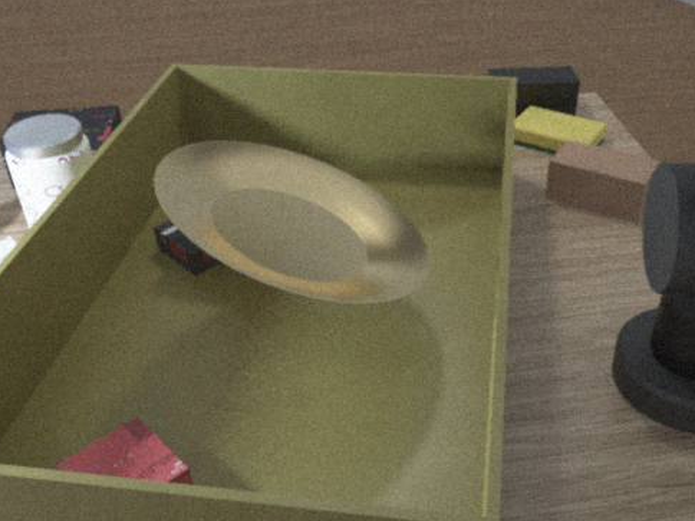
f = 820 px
[request] Tell me how far into the scene the sponge at x=554, y=129 sits, measured from the camera. Give it in inches. No need to be exact. Leave out the unit.
[reply] 40
[request] Checking: how far is the plate at x=292, y=221 from my camera right now? Give it in inches. No need to be exact. Leave out the unit.
[reply] 29
[request] The box at x=599, y=180 is how far from the camera? Give it in inches. No need to be exact. Leave out the unit.
[reply] 35
[request] Let me know the depth of the point at x=434, y=96. Give it in inches. No need to be exact. Leave out the unit.
[reply] 37
[request] Based on this photo, what's the distance between the point at x=48, y=487 and the box at x=599, y=180? Give it in inches. No need to be exact. Leave out the unit.
[reply] 25
[request] What's the spatial distance between the plate at x=292, y=221 and the sponge at x=554, y=129? Give it in inches. No need to be exact. Leave out the unit.
[reply] 17
